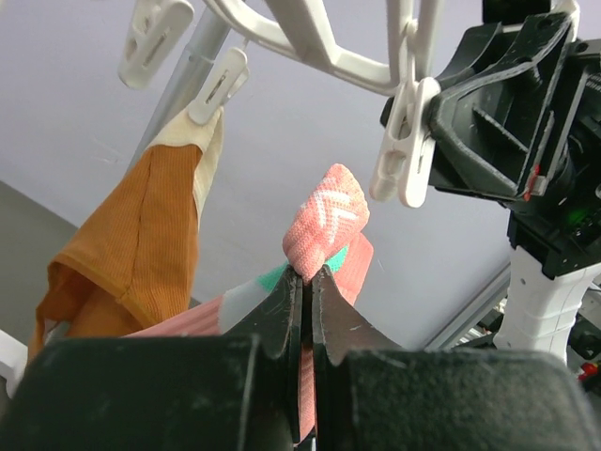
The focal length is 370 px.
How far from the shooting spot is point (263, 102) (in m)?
0.588

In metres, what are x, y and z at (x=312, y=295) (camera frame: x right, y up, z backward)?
(0.002, -0.021, -0.111)

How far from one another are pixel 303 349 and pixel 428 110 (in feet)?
0.364

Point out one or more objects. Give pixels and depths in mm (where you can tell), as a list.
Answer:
- white clip (404, 141): 159 mm
- rust-orange cloth (142, 236)
- pink sock (326, 219): 131 mm

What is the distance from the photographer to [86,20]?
22.53 inches

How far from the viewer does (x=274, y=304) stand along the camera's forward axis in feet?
0.329

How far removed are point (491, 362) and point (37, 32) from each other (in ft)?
2.574

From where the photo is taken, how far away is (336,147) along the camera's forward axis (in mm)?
602

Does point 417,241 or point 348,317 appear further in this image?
point 417,241

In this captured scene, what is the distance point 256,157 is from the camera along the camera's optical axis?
0.620 m

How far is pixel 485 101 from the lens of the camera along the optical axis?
17.7cm

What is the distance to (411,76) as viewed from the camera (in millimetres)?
165

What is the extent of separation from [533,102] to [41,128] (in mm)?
749

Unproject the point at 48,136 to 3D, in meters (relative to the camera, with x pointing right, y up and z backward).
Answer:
(-0.458, 0.159, -0.646)

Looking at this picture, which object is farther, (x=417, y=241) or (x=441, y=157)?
(x=417, y=241)

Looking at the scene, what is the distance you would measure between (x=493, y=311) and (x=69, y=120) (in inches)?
32.63

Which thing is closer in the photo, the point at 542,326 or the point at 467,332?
the point at 542,326

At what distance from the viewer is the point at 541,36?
7.51 inches
